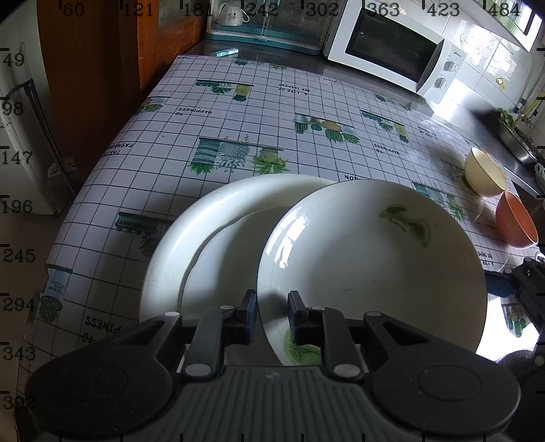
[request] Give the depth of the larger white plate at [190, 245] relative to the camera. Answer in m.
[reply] ~0.176m.
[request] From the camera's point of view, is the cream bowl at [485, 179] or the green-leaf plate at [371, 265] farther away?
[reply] The cream bowl.
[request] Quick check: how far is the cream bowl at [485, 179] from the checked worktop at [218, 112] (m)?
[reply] ~0.473m.
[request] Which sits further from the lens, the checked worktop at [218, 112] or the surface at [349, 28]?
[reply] The surface at [349, 28].
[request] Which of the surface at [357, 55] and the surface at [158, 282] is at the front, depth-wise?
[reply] The surface at [158, 282].
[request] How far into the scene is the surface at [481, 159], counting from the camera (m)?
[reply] ~0.381m.
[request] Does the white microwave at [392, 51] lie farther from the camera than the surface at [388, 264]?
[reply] Yes.
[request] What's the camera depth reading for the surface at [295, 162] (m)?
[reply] ~0.292m.
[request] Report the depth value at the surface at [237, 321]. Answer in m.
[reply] ~0.107m.
